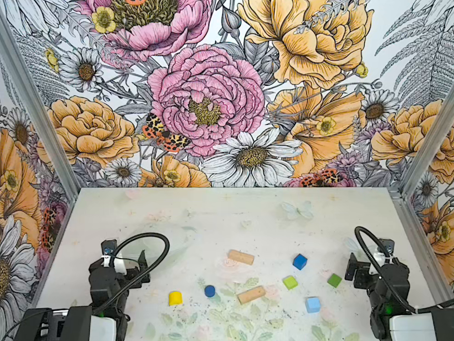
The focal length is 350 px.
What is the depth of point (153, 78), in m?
0.96
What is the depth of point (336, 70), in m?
0.95
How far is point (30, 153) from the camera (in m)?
0.99
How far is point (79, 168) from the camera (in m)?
1.19
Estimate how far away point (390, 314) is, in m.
0.71
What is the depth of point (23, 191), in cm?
96.0
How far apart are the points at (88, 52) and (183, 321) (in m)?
0.74
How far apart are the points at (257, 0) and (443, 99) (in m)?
0.62
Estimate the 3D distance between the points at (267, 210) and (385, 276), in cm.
51.1
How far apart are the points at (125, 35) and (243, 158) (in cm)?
49.8
